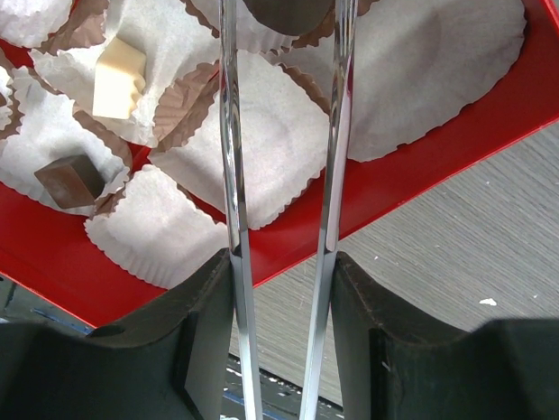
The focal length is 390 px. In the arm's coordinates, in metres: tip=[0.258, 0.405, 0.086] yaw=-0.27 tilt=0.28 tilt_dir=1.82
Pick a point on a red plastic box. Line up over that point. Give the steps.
Red plastic box: pixel (24, 238)
Spot straight below the gripper: (297, 182)
Error right in the picture ≈ -0.148 m
Error up in the picture ≈ -0.038 m
Picture right, in the arm's axes = (cos(yaw), sin(yaw)) = (cos(-0.27), sin(-0.27)) = (0.964, -0.267)
Picture up, in the arm's axes = (-sin(yaw), cos(yaw)) = (0.267, 0.964)
Move = error right * picture right + error up * picture up = -0.148 * (0.964, -0.267) + (-0.038) * (0.267, 0.964) = (-0.153, 0.003) m
Goal = tip + move = (0.258, 0.405) + (-0.153, 0.003) = (0.105, 0.408) m
Length of the move = sqrt((-0.153)^2 + 0.003^2) = 0.153 m
Lined up before the move (within 0.02 m)? 0.153 >= 0.02, so no
